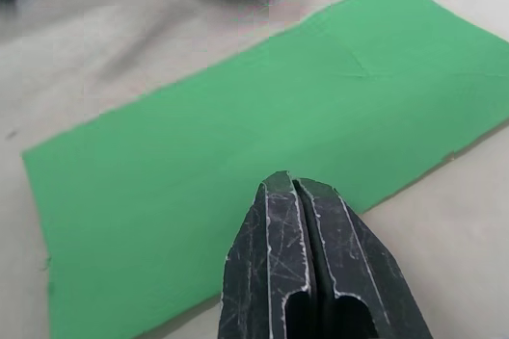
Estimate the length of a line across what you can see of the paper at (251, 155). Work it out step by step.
Actual span ≈ 15.7 cm
Opposite edges: (50, 260), (488, 32)
Apparent span = √((488 - 50)² + (260 - 32)²) = 494 px
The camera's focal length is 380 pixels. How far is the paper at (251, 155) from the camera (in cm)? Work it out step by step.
Depth = focal length · actual span / apparent span = 380 · 15.7 / 494 = 12.1 cm
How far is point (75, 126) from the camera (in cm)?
14.7
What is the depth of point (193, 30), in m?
0.174
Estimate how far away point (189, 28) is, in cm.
17.5
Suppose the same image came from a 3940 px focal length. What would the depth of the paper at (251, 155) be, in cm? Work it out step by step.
Depth = focal length · actual span / apparent span = 3940 · 15.7 / 494 = 125.2 cm
